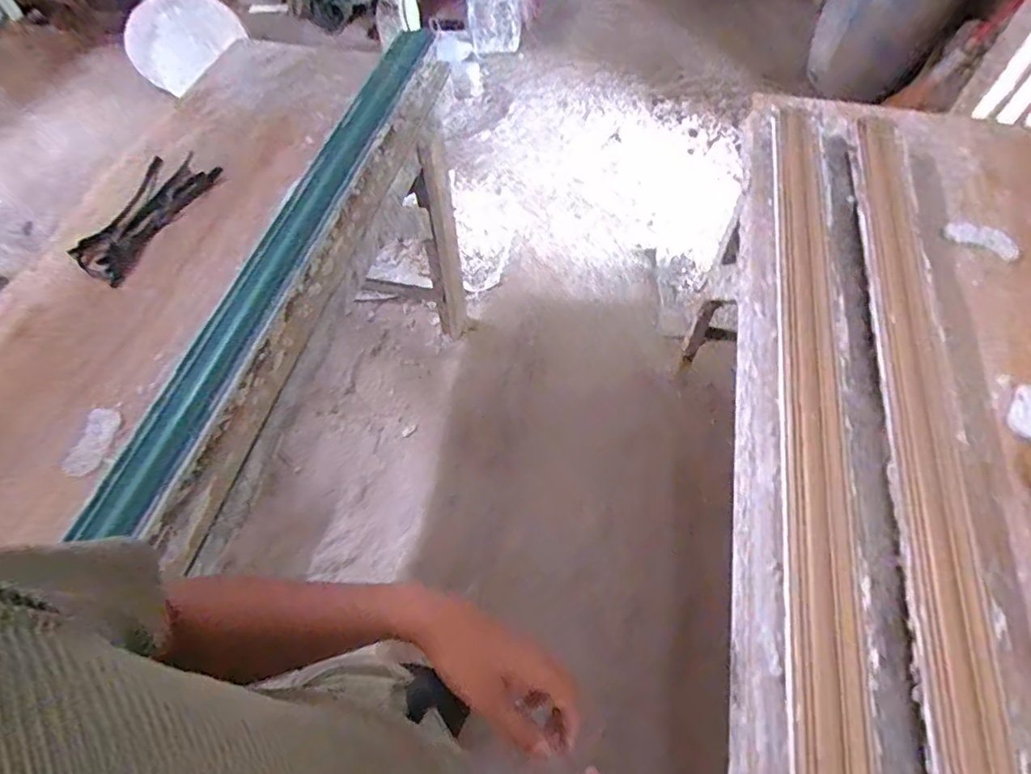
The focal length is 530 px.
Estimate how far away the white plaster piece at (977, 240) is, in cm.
100.0
